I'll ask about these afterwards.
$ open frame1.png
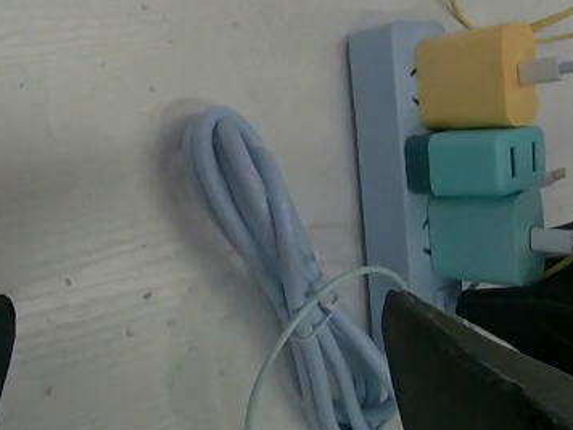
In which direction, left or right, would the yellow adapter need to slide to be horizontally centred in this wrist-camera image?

left

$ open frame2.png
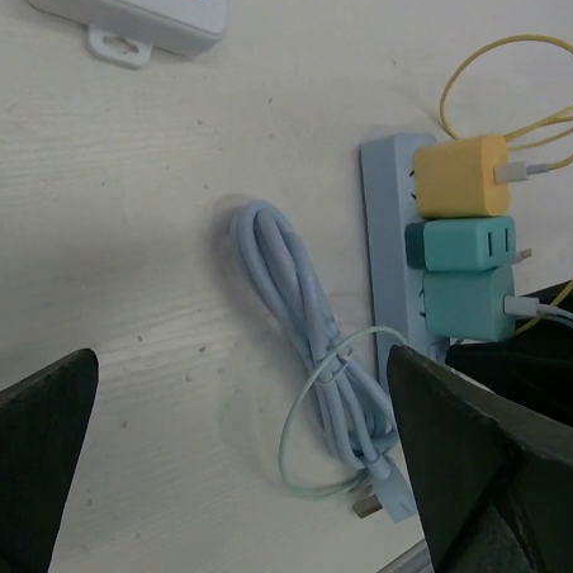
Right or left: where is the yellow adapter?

right

